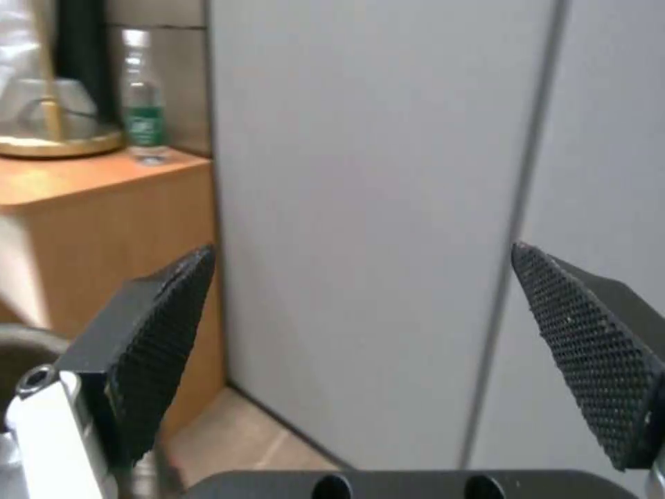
### Between point (449, 353) and point (204, 217), which is nearer the lens?
point (449, 353)

### Report the depth value at point (39, 382). In cm, please.
6.7 cm

### what depth is point (448, 94) at
In cm, please.
40.8 cm

### Camera-to-point (348, 271) range? In cm, please.
55.6 cm

### Point (120, 102) is how far from the camera? In cm, please.
76.8 cm

### Depth to point (96, 263), please. In cm, please.
50.6 cm

